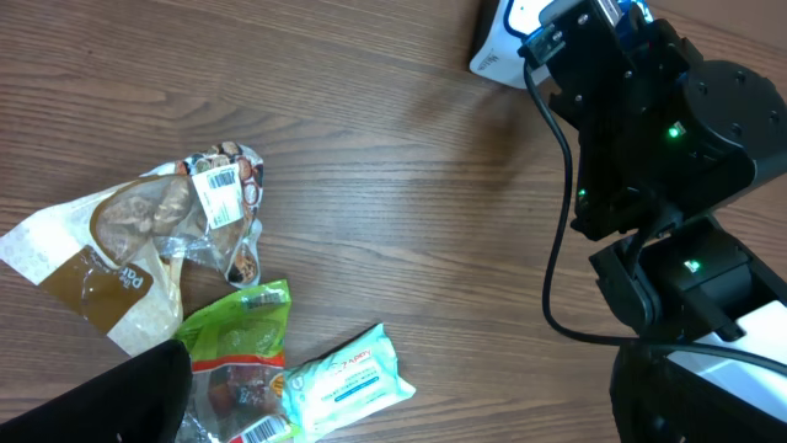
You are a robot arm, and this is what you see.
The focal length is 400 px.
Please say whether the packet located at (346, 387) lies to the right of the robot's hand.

Nope

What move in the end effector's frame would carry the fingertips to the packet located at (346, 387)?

4.9 cm left; 25.3 cm down; 21.7 cm forward

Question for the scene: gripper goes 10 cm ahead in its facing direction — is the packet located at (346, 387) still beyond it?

Yep

